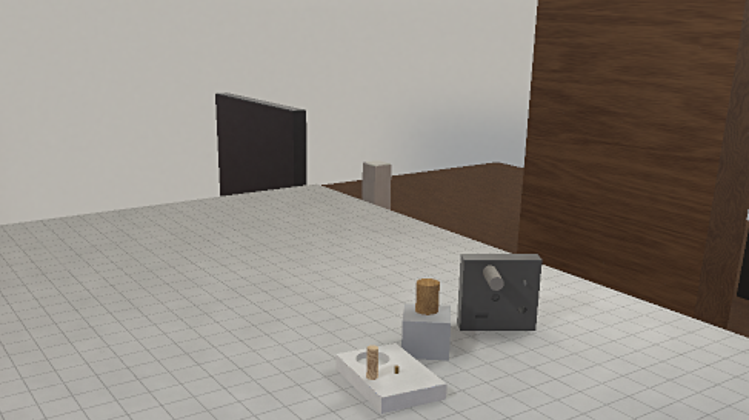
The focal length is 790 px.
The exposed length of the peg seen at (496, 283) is 47 mm.
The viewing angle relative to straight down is 76 deg.
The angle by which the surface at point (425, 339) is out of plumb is 0 deg.
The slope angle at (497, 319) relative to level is 90 deg.
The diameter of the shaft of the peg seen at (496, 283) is 18 mm.
